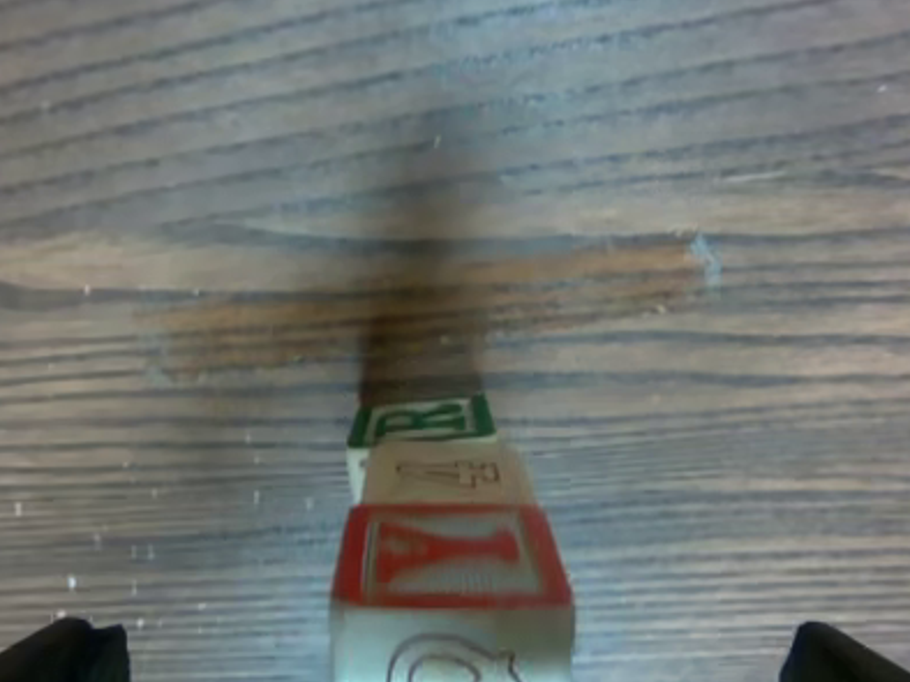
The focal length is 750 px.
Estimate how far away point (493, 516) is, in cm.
11.1
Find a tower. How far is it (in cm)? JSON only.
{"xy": [446, 618], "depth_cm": 9.0}
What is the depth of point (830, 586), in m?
0.189
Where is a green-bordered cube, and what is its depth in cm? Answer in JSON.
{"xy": [423, 417], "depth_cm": 16.1}
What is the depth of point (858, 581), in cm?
18.9
